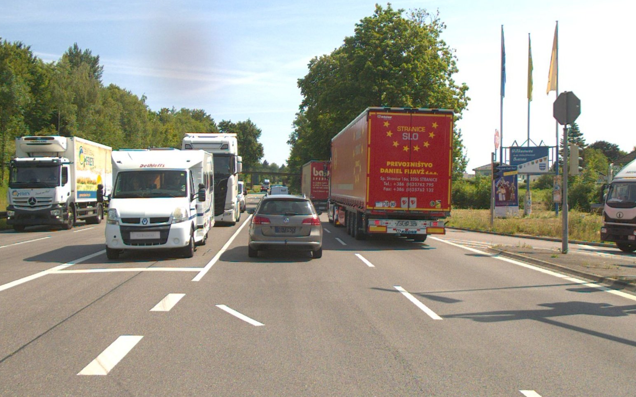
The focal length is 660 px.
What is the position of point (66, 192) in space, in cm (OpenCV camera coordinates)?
(-1093, -26, 2859)

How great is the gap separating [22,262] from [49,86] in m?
61.8

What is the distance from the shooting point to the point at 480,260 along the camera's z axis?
1668 cm

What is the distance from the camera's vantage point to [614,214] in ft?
82.7

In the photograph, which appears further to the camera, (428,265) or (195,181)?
(195,181)

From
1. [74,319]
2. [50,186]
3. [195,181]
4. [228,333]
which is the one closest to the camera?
[228,333]

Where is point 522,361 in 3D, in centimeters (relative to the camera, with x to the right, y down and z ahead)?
(199, 151, 654)

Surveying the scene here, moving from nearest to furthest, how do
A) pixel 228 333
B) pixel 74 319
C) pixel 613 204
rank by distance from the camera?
pixel 228 333, pixel 74 319, pixel 613 204

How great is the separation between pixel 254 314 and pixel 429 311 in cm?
237

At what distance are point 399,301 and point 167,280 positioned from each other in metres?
4.35

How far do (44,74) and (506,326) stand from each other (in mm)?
71297

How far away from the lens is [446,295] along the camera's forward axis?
10.6 meters

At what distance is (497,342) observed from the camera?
7.17 metres

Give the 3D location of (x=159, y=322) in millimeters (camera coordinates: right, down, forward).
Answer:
(-1903, 1424, 7958)

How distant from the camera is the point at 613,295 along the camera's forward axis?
1107cm

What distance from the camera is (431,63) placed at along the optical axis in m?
57.1

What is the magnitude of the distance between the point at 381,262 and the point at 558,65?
2978 cm

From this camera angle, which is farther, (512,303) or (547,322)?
(512,303)

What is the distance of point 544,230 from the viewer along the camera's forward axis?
101 feet

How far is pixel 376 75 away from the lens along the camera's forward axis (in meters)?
56.2

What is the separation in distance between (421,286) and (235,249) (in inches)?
317

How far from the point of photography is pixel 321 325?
7.96 m

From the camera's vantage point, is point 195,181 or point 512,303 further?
point 195,181
